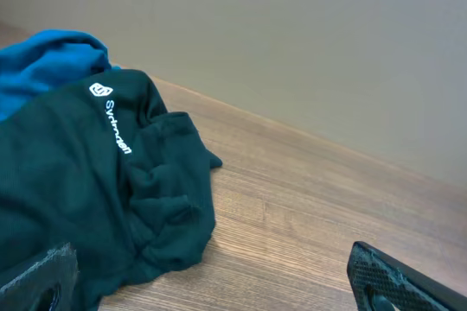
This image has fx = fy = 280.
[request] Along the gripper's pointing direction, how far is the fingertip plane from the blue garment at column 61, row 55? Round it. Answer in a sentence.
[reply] The approach depth from the fingertips to the blue garment at column 61, row 55 is about 26 centimetres.
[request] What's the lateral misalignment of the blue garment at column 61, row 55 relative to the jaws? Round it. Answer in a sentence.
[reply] Centering the tool tip on the blue garment at column 61, row 55 calls for a sideways translation of 17 centimetres to the left.
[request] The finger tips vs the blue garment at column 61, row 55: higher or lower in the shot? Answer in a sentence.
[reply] The finger tips are lower in the shot.
